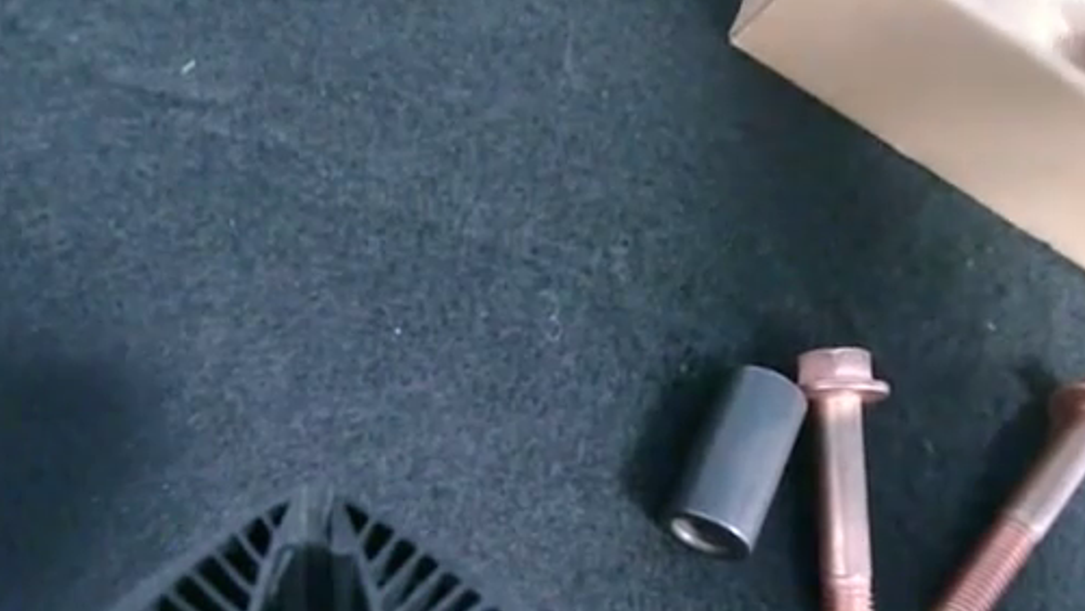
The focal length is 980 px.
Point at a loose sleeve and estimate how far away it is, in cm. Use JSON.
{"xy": [739, 462], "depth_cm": 17.8}
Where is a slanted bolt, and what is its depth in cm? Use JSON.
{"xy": [1027, 503], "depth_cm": 19.8}
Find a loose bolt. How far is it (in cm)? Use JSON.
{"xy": [847, 536], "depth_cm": 18.4}
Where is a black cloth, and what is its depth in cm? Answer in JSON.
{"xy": [72, 135], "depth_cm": 16.8}
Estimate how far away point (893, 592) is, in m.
0.19
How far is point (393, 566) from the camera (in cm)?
11.2
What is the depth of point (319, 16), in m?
0.19
